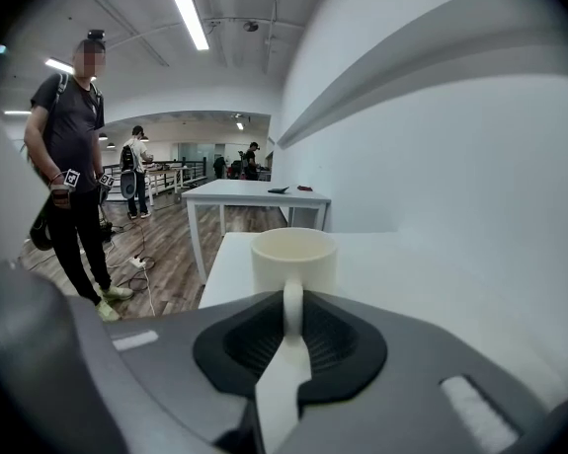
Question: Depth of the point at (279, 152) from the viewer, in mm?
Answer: Its depth is about 2946 millimetres.

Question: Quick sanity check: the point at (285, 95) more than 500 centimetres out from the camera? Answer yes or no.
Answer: No

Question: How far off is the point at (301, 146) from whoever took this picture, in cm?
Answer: It's 167.6 centimetres away.

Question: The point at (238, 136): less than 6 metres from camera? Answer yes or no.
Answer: Yes

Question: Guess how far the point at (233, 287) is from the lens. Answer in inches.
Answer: It's 8.6 inches away.

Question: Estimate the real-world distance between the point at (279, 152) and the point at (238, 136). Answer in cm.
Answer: roughly 177.6 centimetres

